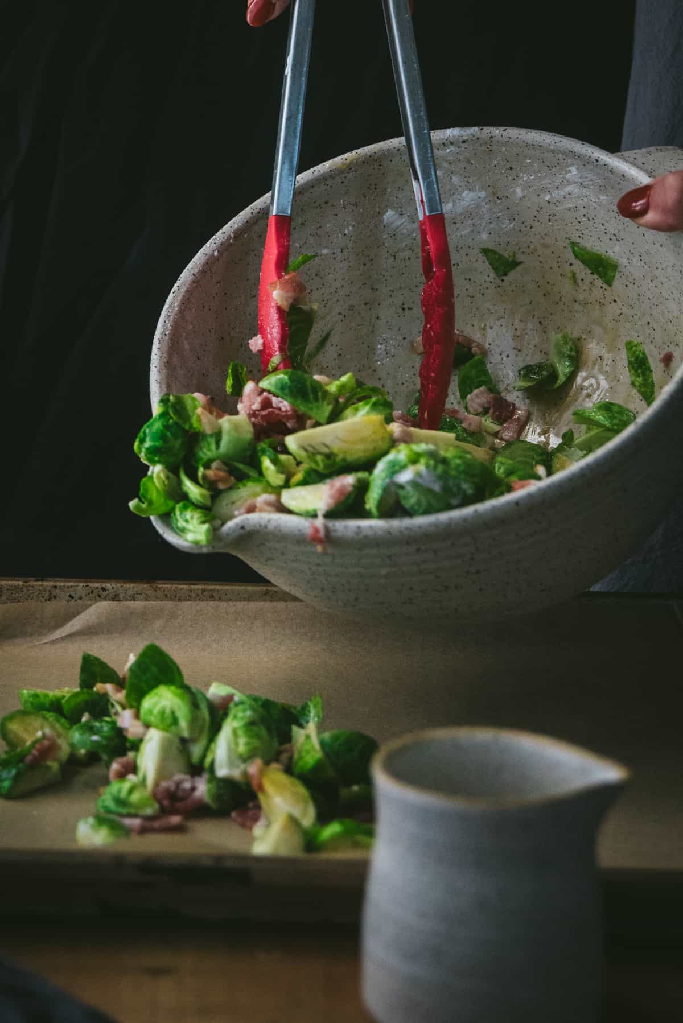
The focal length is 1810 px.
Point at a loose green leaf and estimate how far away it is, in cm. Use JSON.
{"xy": [151, 673], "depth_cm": 67.6}
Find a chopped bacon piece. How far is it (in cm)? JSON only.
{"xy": [153, 824], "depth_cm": 61.8}
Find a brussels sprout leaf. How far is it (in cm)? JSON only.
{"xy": [640, 370], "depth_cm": 74.5}
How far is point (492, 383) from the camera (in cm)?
81.1
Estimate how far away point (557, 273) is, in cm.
79.3
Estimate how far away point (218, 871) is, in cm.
55.1
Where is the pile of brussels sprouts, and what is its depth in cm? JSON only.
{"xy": [358, 448], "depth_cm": 66.2}
